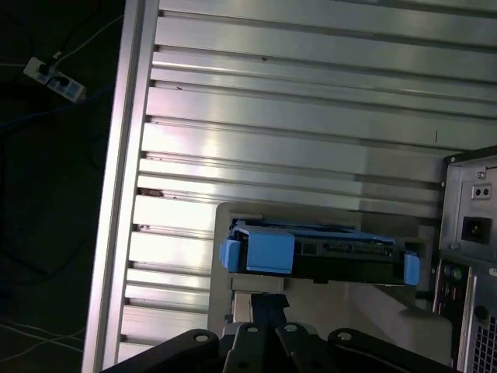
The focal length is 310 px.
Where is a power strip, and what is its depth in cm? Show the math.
Position in the image: (73, 91)
Opposite edges: (27, 64), (84, 97)
Apparent size = √((84 − 27)² + (97 − 64)²) = 66 px
Real size ≈ 24.2 cm
Distance = focal length × real size ÷ apparent size = 310 × 24.2 ÷ 66 = 113.7 cm
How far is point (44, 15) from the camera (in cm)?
117.7
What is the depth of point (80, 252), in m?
1.132
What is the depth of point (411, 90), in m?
0.342
